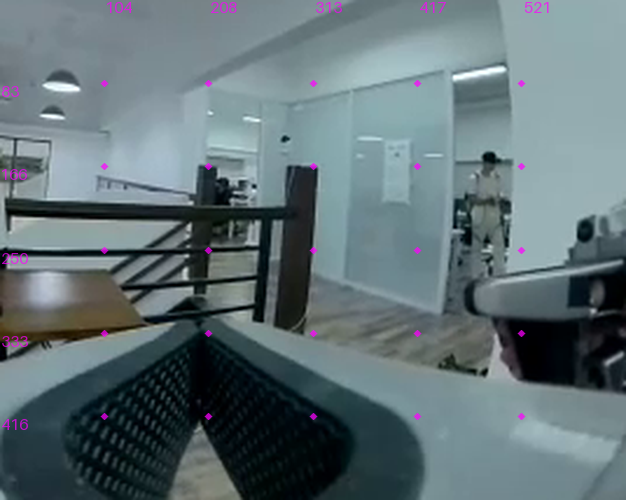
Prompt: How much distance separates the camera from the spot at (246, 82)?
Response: Roughly 459 centimeters.

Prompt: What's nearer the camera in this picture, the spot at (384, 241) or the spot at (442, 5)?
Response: Looks like the spot at (442, 5).

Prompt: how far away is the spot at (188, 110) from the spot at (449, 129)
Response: approx 304 centimeters

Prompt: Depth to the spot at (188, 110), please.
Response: About 393 centimeters.

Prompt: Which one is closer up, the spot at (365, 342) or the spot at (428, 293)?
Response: It's the spot at (365, 342).

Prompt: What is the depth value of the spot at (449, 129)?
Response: 354 centimeters, roughly.

